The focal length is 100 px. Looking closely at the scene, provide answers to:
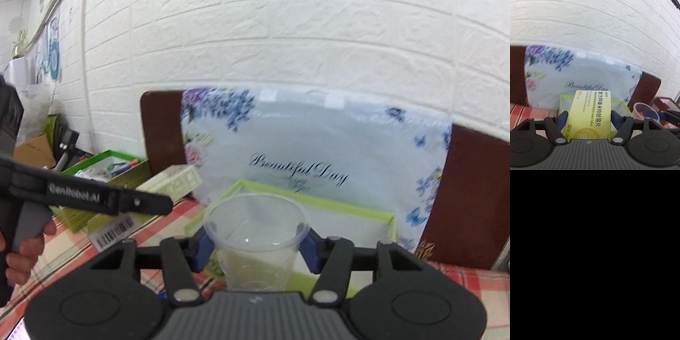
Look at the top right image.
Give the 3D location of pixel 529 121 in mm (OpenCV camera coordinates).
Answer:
(-65, 36, 76)

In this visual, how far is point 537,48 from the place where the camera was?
26.0 centimetres

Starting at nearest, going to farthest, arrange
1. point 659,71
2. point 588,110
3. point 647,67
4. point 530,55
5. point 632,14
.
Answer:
1. point 588,110
2. point 530,55
3. point 632,14
4. point 647,67
5. point 659,71

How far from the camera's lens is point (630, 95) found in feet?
1.52

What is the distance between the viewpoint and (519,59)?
25.0cm

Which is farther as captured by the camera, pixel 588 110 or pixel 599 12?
pixel 599 12

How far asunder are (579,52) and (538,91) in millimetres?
211

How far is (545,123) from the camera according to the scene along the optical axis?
79mm

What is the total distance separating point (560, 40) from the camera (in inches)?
11.21

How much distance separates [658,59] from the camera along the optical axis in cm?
43.2

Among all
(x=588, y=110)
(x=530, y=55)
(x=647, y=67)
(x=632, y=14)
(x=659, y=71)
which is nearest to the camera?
(x=588, y=110)

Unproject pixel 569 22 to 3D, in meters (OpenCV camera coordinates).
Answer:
(-0.079, -0.204, 0.261)

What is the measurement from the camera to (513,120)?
24.9 centimetres

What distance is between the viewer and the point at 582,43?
31.0 centimetres

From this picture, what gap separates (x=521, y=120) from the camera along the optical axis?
269 mm

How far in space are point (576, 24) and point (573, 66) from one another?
0.15m

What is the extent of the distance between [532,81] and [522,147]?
0.32m

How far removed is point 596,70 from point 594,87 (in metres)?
0.07

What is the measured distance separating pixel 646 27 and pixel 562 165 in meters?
0.48

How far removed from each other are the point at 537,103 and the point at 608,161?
15.54 inches

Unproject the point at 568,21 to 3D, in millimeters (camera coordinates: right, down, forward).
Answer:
(-83, -208, 258)

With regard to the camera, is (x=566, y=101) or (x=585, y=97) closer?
(x=585, y=97)

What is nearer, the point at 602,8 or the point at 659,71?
the point at 602,8
